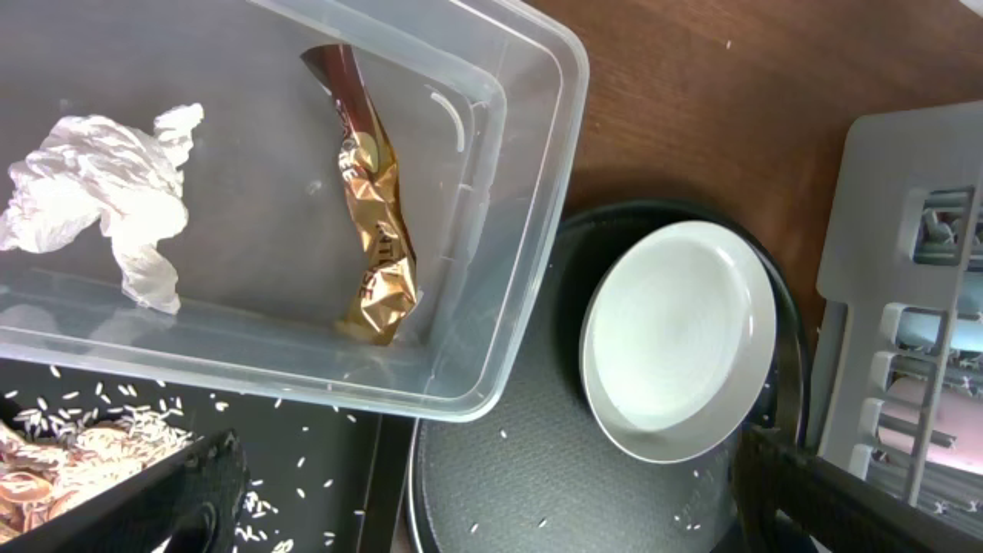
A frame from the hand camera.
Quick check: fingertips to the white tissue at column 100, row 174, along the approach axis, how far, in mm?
137 millimetres in the pointing direction.
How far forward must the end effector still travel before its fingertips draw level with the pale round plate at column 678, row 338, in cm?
Estimated 26.6 centimetres.
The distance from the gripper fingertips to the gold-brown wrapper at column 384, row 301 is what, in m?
0.193 metres away.
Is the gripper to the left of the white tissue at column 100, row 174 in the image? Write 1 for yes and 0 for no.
0
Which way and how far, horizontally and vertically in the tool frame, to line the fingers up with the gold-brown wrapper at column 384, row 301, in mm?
Move the gripper 59 millimetres left and 62 millimetres down.
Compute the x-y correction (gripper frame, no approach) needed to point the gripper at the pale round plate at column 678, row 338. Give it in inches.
Aligning the claw with the pale round plate at column 678, row 338 in the gripper's own frame takes 5.9 inches right and 5.8 inches down.
